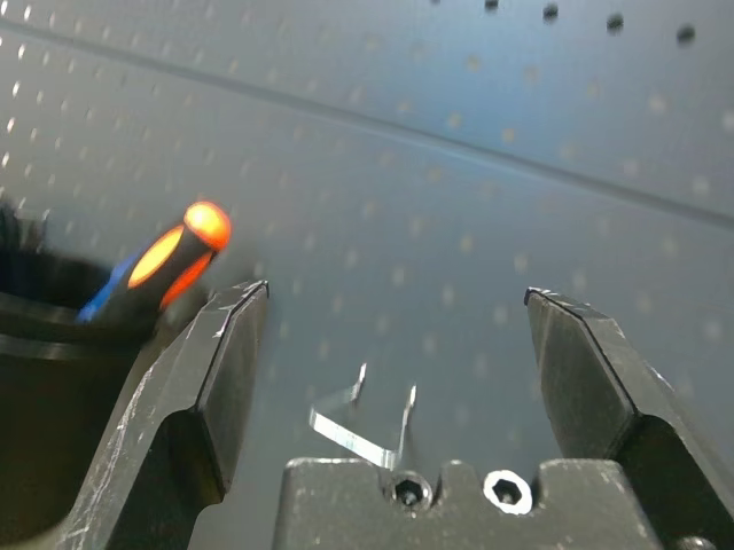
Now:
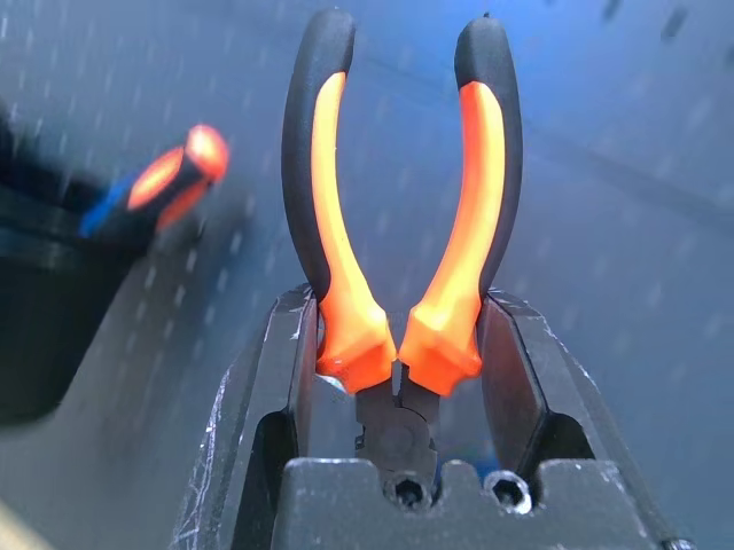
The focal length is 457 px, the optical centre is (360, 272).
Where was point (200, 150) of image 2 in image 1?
[200, 224]
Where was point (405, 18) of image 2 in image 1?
[400, 68]
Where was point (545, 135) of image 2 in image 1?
[563, 168]
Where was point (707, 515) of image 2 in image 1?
out of view
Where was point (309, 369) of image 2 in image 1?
on the gripper
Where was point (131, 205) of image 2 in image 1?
[132, 284]
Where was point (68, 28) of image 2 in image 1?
[70, 118]
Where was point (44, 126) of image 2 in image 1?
[50, 215]
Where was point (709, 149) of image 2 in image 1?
out of view
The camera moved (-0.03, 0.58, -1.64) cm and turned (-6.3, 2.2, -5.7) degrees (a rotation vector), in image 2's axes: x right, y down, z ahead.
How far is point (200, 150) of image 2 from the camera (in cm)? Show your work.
Same point in image 1: (200, 224)
Lens distortion: small
With the camera's turn undone = (200, 224) rotated by (6.3, -2.2, 5.7) degrees = (185, 154)
Parallax in x = 185 − 200 = -15 px
Pixels from centre = 185 − 360 = -175 px
Depth = (focal length × move right − pixels from centre × move ahead) ÷ parallax = (457 × (-0.03) − (-175) × (-1.64)) ÷ (-15) = (-13.71 − 287) ÷ (-15) = -300.71 ÷ (-15) = 20.0 cm
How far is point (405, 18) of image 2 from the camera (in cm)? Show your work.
Same point in image 1: (400, 68)
Lens distortion: small
With the camera's turn undone = (400, 68) rotated by (6.3, -2.2, 5.7) degrees = (408, 10)
Parallax in y = 10 − 18 = -8 px, too small to triangulate
Depth by eye ≈ 22.4 cm
